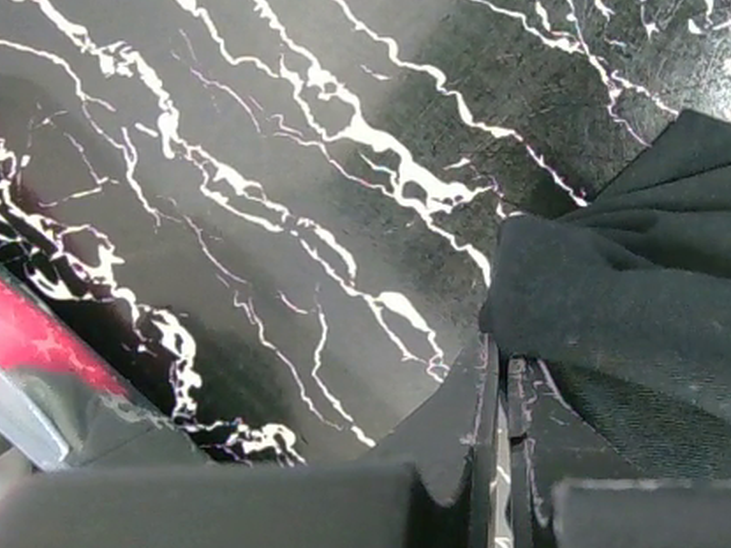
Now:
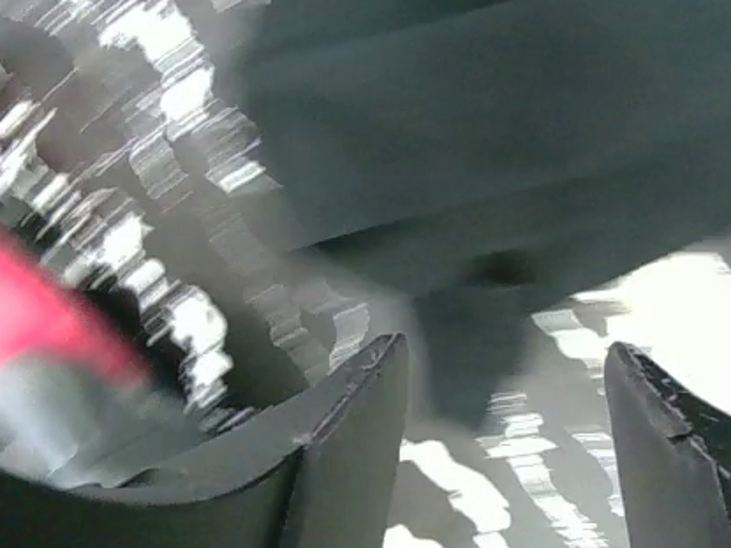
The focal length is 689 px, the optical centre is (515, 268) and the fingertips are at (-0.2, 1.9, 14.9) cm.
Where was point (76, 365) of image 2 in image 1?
[61, 378]
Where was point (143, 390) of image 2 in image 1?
[123, 402]
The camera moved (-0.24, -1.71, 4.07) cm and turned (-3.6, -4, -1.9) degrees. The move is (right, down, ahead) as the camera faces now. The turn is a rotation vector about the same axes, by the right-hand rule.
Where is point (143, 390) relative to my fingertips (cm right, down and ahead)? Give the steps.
In image 1: (123, 402)
Lens distortion: small
With the camera's turn undone = (123, 402) rotated by (3.6, 4, 1.9) degrees = (184, 342)
Shift in y = 342 - 390 = -48 px
Pixels from centre = 342 - 268 = 74 px
Depth = (focal length * move down - pixels from centre * move ahead) / shift = (689 * (-1.71) - 74 * 4.07) / (-48) = (-1178.19 - 301.18) / (-48) = -1479.37 / (-48) = 30.8 cm
Right of the camera ~ -16.8 cm
Down from the camera ~ 5.5 cm
Offset = (right, down, depth) - fingertips = (-16.8, 5.5, 30.8) - (-0.2, 1.9, 14.9) = (-16.6, 3.6, 15.9) cm
Would closing now pinch that exact spot? no
